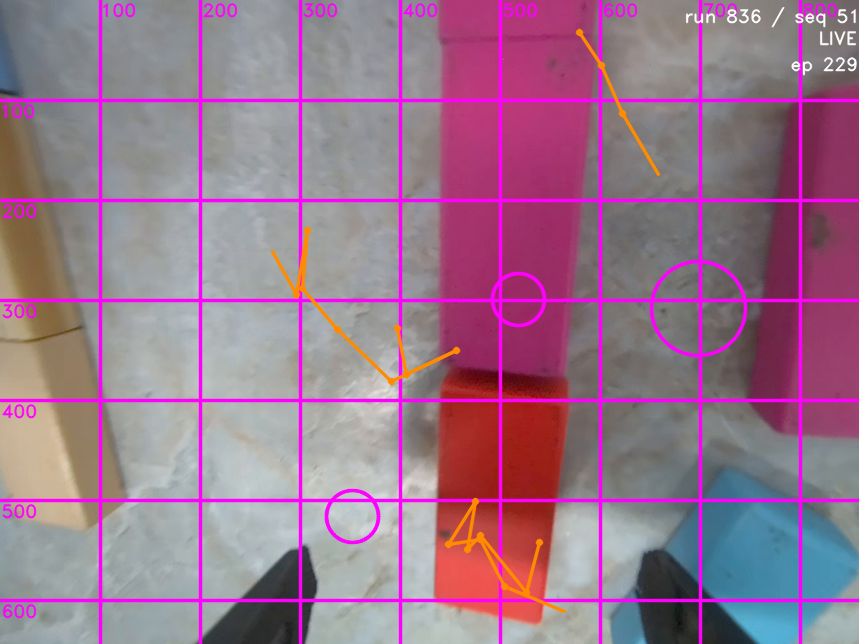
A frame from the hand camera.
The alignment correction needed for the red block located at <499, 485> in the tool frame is 0.00 m to the right and 0.01 m up.
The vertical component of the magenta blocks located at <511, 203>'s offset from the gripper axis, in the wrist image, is 0.07 m up.
